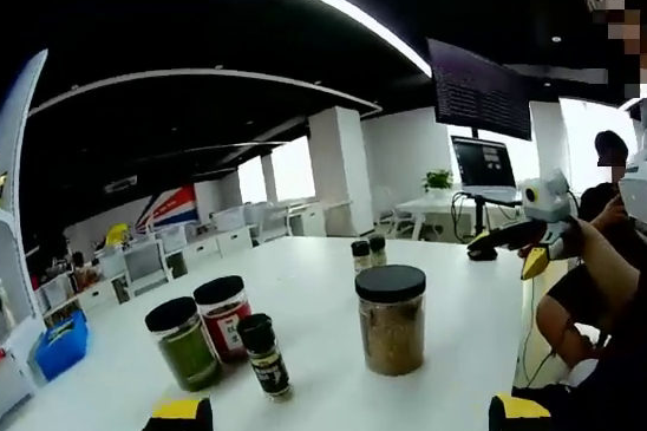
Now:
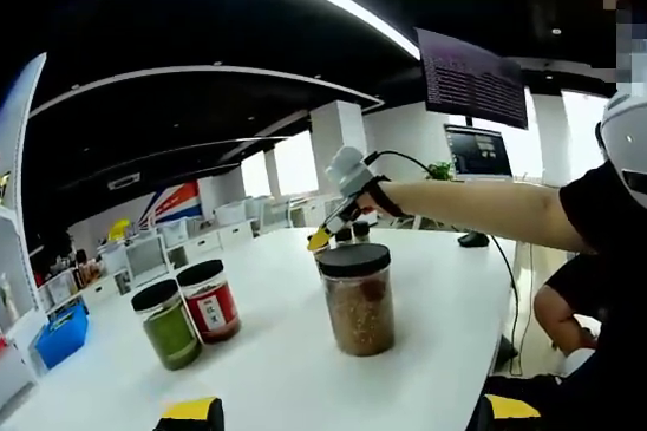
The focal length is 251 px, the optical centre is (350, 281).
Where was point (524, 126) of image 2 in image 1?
[528, 138]
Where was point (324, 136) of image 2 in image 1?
[322, 142]
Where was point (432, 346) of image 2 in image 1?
[459, 363]
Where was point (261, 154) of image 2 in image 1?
[258, 159]
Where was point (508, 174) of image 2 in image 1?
[511, 185]
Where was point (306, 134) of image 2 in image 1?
[304, 139]
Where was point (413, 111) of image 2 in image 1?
[412, 118]
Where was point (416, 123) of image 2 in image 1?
[415, 130]
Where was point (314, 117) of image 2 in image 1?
[312, 123]
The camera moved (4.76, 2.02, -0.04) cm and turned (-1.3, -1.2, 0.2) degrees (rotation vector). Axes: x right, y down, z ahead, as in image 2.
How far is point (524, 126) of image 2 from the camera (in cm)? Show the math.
Same point in image 1: (528, 138)
Lens distortion: too large to triangulate
Estimated depth ≈ 78.1 cm
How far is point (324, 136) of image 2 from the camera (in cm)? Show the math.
Same point in image 1: (322, 142)
Lens distortion: too large to triangulate
Estimated depth ≈ 408.3 cm
